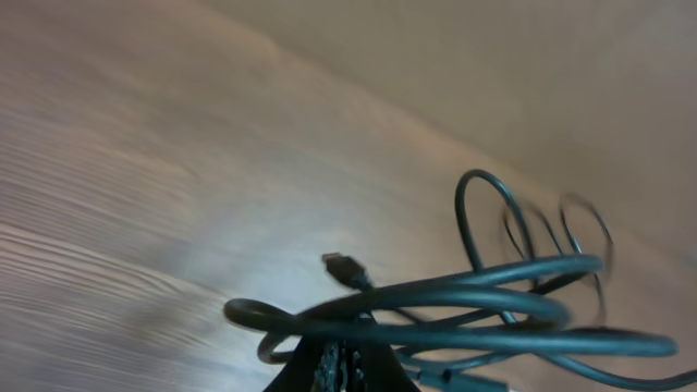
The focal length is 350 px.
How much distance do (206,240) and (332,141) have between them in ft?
0.73

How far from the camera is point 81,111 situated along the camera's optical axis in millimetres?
392

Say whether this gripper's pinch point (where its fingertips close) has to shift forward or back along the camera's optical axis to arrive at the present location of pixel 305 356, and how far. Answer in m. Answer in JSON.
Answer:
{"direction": "back", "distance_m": 0.030}

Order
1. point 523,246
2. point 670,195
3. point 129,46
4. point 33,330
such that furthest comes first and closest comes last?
point 670,195
point 523,246
point 129,46
point 33,330

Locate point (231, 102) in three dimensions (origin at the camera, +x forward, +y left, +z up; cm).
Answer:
(47.2, 15.8, 12.5)

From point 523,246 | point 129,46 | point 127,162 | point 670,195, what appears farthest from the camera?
point 670,195

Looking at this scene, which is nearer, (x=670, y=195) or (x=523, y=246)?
(x=523, y=246)

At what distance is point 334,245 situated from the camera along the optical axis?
47.3 cm

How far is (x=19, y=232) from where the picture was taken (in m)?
0.34

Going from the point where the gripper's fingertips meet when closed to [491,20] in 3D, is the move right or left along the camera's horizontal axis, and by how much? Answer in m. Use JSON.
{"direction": "right", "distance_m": 0.181}

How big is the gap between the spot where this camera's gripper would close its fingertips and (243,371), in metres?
0.35

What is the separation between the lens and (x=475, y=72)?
52.3 centimetres

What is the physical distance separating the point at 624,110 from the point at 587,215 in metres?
0.28

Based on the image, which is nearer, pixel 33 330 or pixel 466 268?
pixel 33 330

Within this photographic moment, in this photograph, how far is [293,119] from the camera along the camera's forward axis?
0.50 meters

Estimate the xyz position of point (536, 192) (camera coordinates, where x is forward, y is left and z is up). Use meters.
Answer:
(0.685, -0.363, 0.008)

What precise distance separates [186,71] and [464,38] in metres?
0.37

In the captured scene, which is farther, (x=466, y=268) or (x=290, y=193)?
(x=466, y=268)

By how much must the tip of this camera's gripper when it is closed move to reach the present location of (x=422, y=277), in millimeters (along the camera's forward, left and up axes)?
(420, -106, -84)

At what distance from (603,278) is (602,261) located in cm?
3.3

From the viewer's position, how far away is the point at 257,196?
44.8 centimetres

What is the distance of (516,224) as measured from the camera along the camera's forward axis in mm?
631

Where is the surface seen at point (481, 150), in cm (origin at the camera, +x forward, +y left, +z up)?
(65.4, -24.4, 8.4)

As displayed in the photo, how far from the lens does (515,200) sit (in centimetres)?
63.4

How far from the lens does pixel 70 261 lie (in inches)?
13.67

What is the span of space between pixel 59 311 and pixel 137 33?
1.106 ft

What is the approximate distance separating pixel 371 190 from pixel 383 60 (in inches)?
7.89
